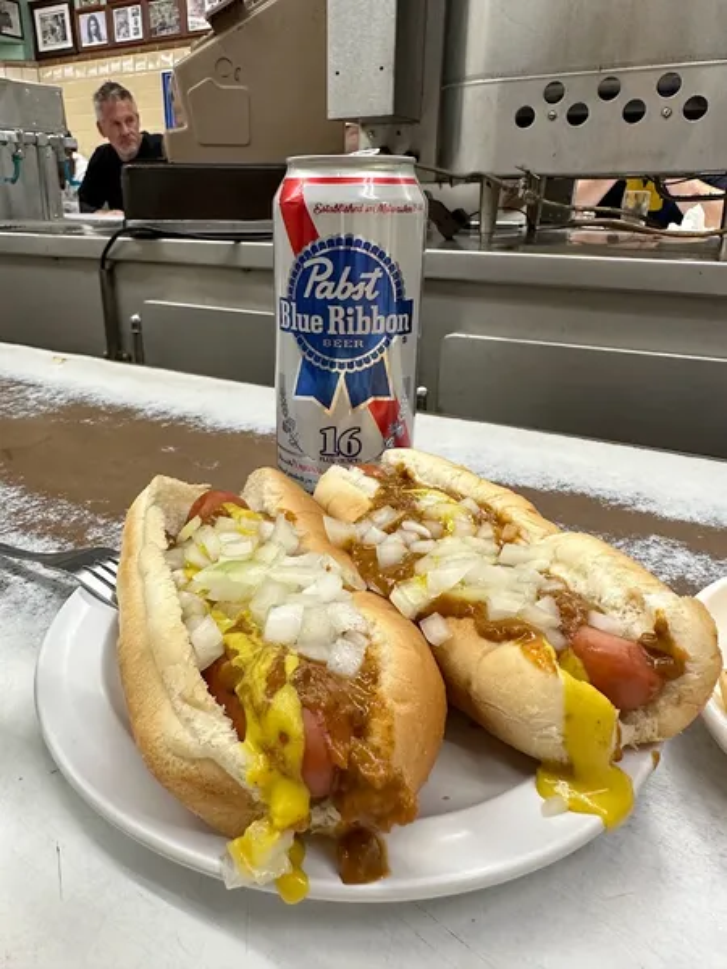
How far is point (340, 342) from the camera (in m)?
0.344
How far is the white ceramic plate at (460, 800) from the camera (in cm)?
18.5
